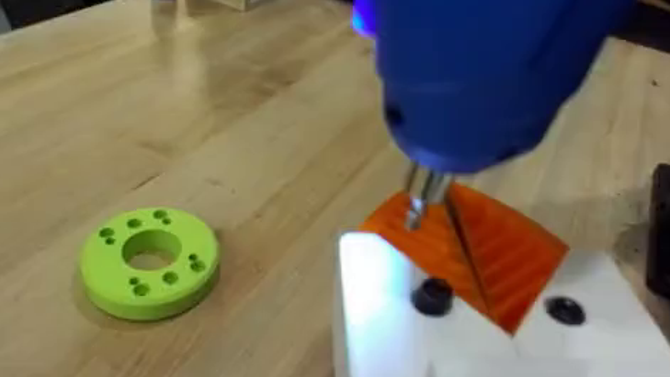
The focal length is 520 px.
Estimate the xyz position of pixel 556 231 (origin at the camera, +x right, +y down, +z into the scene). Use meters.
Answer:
(0.194, 0.037, 0.464)

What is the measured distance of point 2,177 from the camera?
0.406 metres

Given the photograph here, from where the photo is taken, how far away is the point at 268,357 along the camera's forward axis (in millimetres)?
321

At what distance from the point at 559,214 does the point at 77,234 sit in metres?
0.408

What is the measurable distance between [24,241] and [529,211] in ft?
1.361

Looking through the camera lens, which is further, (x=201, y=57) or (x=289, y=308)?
(x=201, y=57)

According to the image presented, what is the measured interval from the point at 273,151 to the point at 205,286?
0.588 ft

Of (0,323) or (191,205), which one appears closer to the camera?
(0,323)

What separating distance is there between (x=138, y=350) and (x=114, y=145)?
217mm

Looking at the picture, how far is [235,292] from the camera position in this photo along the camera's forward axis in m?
0.354

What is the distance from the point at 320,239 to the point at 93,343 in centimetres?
17.5

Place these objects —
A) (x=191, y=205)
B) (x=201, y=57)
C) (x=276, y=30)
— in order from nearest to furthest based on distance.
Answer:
(x=191, y=205) < (x=201, y=57) < (x=276, y=30)

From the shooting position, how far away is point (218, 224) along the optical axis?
403mm

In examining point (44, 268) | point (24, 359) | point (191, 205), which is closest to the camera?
point (24, 359)

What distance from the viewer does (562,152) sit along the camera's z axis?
570 mm

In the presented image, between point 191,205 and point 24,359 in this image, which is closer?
point 24,359

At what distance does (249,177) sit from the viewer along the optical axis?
454mm

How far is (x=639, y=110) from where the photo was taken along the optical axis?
682mm

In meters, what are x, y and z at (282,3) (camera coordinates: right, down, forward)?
(-0.082, -0.286, 0.791)

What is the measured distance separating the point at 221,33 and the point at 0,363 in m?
0.491

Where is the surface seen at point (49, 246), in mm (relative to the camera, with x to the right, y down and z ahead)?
(-202, 41, 359)

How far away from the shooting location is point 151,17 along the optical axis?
0.682 metres

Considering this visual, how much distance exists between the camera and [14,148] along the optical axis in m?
0.434
